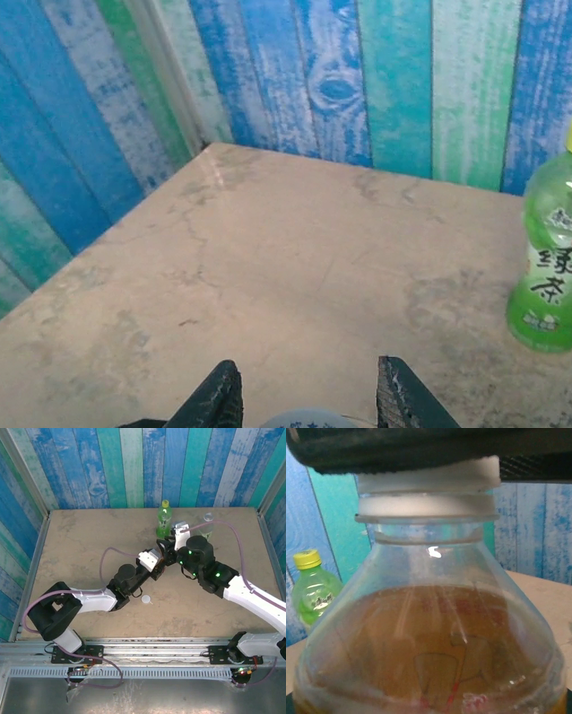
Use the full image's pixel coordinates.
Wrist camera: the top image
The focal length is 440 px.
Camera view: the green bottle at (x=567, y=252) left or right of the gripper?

Right.

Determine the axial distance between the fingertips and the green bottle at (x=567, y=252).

20.3 centimetres.

